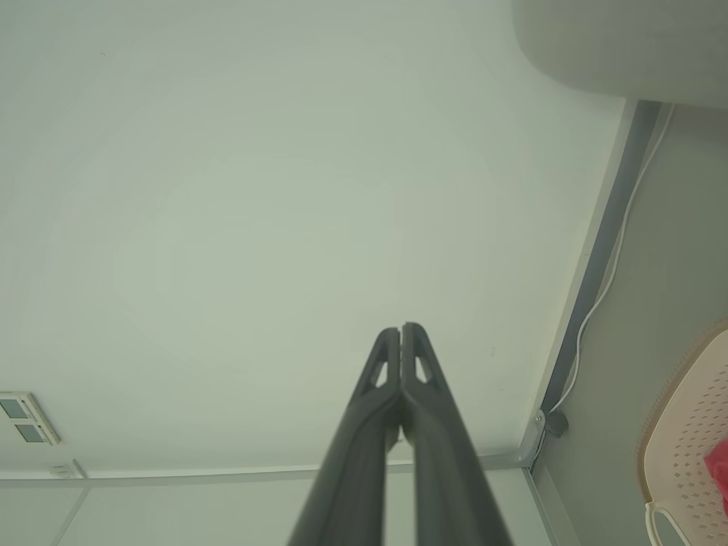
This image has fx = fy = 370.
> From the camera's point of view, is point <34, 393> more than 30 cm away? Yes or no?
Yes.
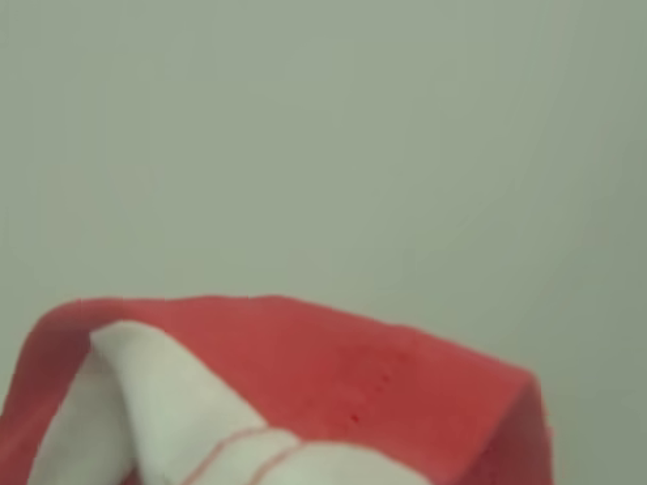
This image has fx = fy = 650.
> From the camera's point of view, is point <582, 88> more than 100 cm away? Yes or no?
No.
